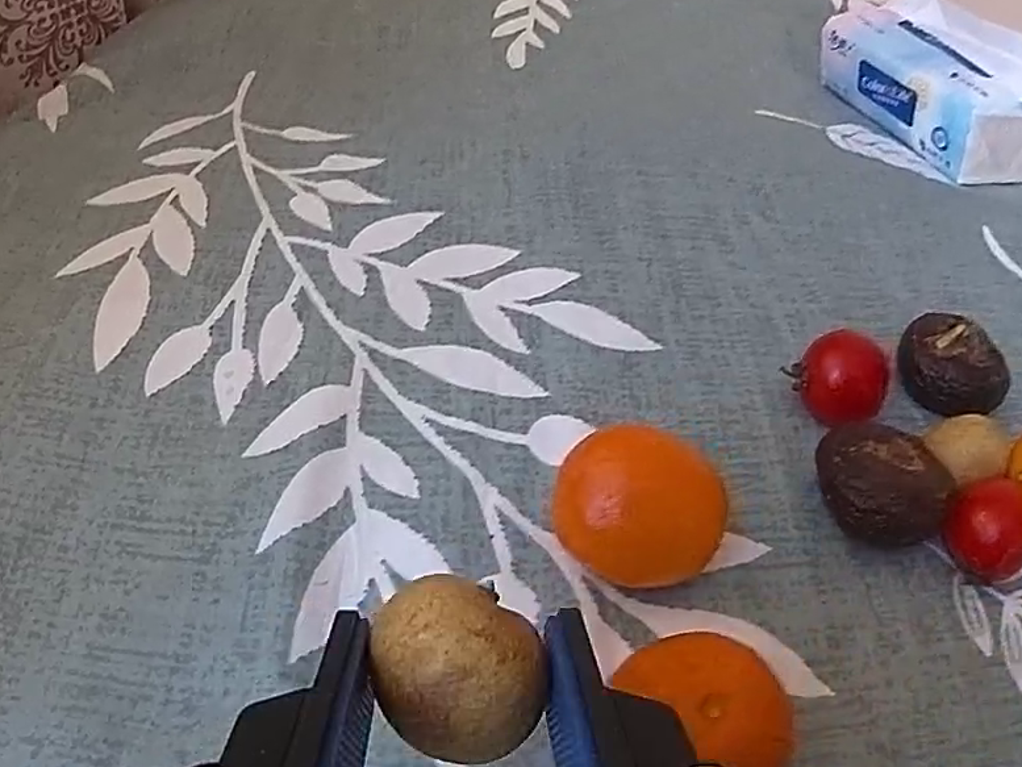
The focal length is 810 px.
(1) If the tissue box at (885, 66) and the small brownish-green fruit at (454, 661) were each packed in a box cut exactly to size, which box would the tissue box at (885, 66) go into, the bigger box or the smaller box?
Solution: the bigger box
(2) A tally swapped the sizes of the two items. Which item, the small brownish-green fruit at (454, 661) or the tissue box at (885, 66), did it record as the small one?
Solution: the tissue box
